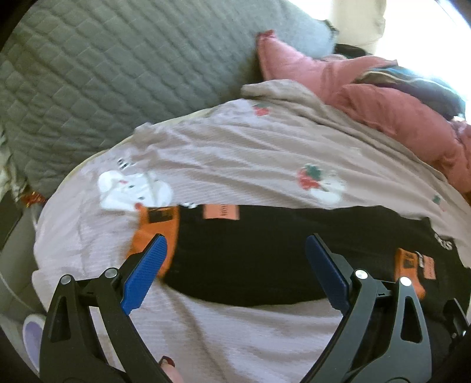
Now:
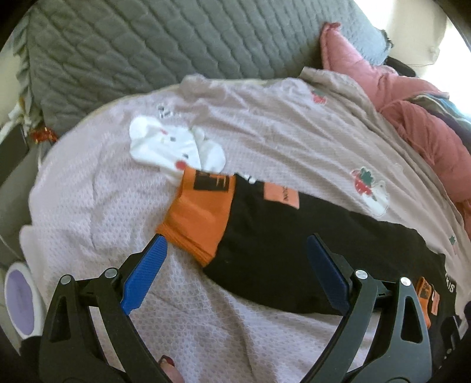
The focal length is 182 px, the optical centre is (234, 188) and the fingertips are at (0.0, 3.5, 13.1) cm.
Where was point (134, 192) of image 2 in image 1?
[108, 233]
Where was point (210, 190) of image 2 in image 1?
[160, 221]
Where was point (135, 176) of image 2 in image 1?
[107, 221]
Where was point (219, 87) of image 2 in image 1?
[163, 130]
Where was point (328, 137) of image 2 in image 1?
[269, 147]
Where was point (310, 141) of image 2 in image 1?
[250, 156]
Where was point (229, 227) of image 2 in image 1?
[178, 246]
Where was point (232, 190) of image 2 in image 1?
[176, 217]
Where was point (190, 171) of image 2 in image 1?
[143, 209]
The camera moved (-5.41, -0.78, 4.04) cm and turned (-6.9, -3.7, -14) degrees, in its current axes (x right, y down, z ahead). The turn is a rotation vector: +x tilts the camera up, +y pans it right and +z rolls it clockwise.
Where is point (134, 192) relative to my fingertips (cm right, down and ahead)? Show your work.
Match in image 1: (108, 233)
Lens distortion: too large to triangulate
Depth by eye ≈ 14.1 cm
Right of the camera ≈ -8.7 cm
Down from the camera ≈ 0.4 cm
Offset = (right, down, depth) - fingertips = (-8.7, 0.4, 14.1) - (0.0, 3.5, 13.1) = (-8.7, -3.1, 1.0) cm
Would closing now pinch that exact spot? no
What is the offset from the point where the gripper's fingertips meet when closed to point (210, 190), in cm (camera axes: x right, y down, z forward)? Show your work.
Match in image 1: (160, 221)
Lens distortion: too large to triangulate
Depth by eye ≈ 16.0 cm
Right of the camera = (x - centre x) * depth / focal length = (210 - 234) * 16.0 / 182 = -2.1 cm
Down from the camera = (y - centre y) * depth / focal length = (190 - 188) * 16.0 / 182 = 0.2 cm
Offset = (right, down, depth) - fingertips = (-2.1, 0.2, 16.0) - (0.0, 3.5, 13.1) = (-2.1, -3.3, 2.9) cm
Would closing now pinch that exact spot? no
